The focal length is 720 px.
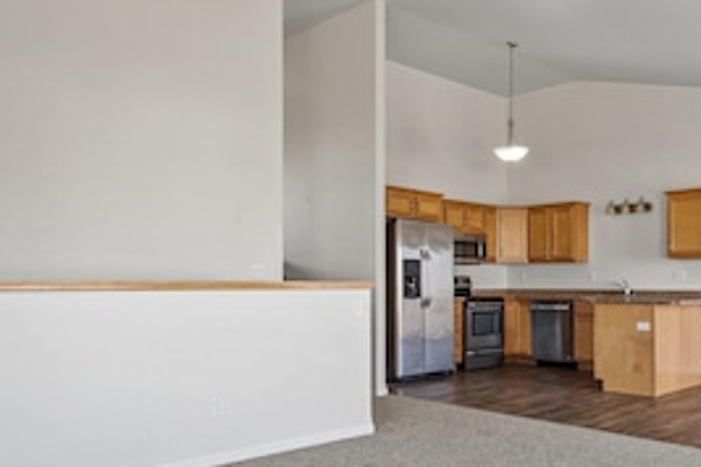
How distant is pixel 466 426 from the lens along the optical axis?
16.1 feet

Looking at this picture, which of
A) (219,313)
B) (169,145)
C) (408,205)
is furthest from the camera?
(408,205)

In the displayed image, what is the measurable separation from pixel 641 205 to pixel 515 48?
2.46 m

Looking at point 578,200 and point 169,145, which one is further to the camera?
point 578,200

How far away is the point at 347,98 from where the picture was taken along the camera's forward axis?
6.69 metres

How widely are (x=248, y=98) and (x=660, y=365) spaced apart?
4186 millimetres

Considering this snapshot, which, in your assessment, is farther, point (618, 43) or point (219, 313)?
point (618, 43)

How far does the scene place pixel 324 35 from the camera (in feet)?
23.0

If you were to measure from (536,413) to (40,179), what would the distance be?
12.3ft

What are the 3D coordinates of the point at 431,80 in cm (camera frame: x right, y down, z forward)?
(103, -183, 876)

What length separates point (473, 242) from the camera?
8.91m

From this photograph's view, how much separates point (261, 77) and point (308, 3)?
4.89ft

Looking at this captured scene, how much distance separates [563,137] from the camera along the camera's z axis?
8.92 m

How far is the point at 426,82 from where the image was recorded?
870 centimetres

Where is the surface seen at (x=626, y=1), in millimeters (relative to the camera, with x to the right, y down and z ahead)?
(1935, -1600, 4936)

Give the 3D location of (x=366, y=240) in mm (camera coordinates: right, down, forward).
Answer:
(176, 74, 6382)

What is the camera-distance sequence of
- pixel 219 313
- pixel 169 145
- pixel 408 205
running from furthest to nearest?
pixel 408 205 > pixel 169 145 > pixel 219 313

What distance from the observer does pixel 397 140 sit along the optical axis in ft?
27.5

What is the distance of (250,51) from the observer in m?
5.38

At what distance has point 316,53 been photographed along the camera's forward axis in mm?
7100

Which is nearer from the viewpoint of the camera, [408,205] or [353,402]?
[353,402]

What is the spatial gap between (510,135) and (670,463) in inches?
221

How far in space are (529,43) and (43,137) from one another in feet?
14.4
